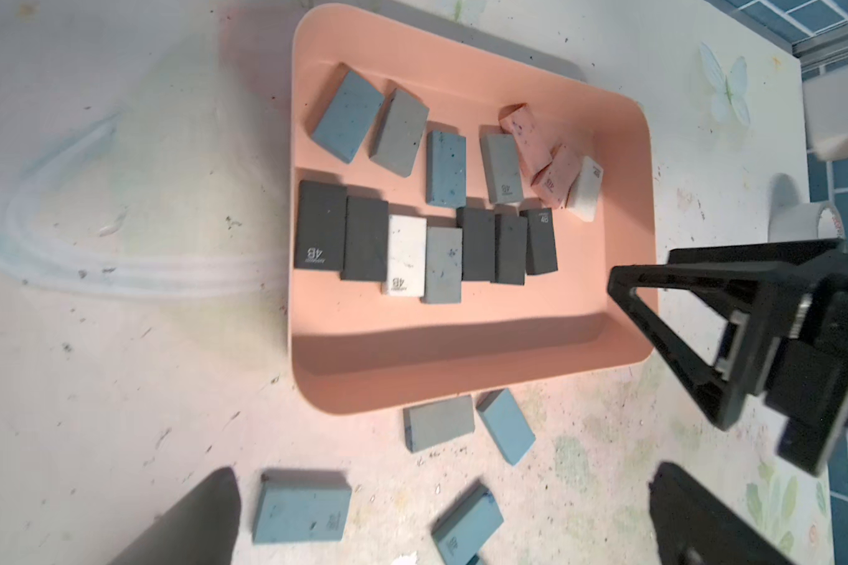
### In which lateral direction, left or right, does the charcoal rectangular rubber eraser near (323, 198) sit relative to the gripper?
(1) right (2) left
(2) left

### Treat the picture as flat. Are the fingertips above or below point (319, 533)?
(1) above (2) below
(1) above

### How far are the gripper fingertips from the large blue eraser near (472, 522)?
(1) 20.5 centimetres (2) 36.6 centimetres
(1) 20.5 centimetres

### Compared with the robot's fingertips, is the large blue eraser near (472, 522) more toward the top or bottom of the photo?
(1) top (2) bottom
(2) bottom

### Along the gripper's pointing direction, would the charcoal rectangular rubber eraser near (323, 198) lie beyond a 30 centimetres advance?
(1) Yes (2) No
(2) No

